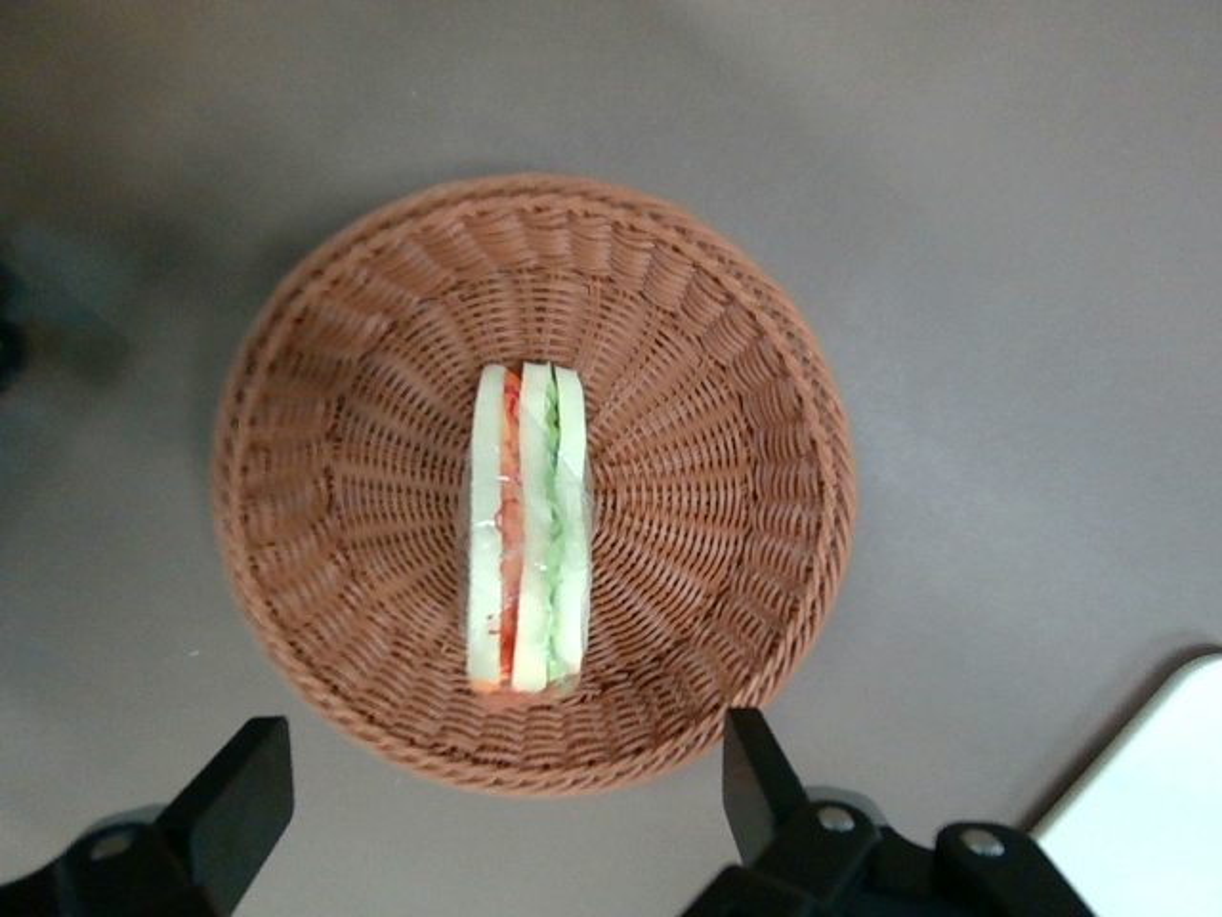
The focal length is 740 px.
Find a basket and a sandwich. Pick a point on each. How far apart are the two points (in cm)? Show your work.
Basket: pixel (736, 480), depth ≈ 38.0 cm
Sandwich: pixel (526, 533), depth ≈ 30.3 cm
Offset across the image ≈ 10.0 cm
Depth offset = 38.0 - 30.3 = 7.7 cm
Distance = √(offset across the image² + depth offset²) = √(10.0² + 7.7²) = 12.6 cm
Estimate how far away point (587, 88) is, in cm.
35.4
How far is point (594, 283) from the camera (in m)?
0.36
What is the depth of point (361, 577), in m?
0.39
